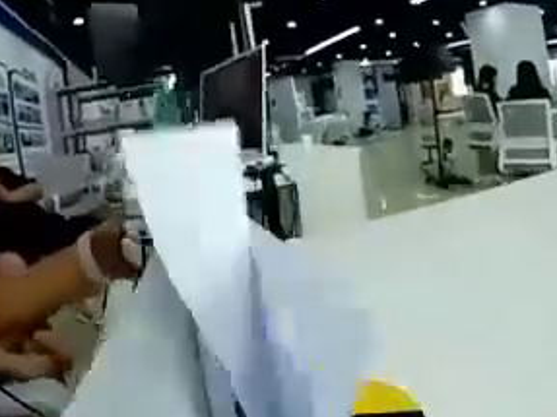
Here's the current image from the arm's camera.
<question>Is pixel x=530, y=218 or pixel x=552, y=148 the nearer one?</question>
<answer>Pixel x=530, y=218 is closer to the camera.</answer>
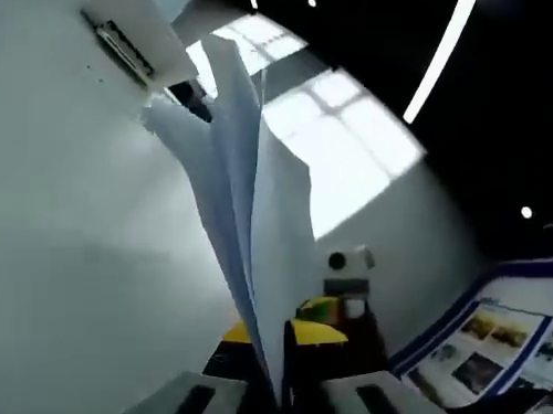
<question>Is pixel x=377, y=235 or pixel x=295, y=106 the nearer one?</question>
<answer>Pixel x=377, y=235 is closer to the camera.</answer>
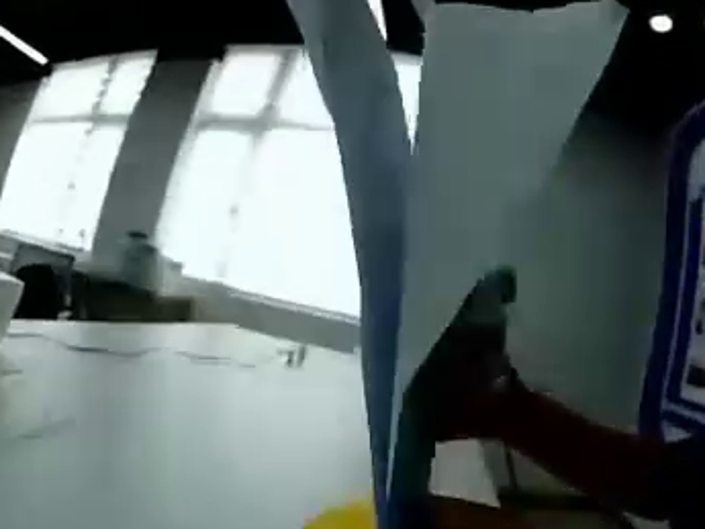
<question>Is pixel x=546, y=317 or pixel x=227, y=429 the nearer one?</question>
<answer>Pixel x=227, y=429 is closer to the camera.</answer>
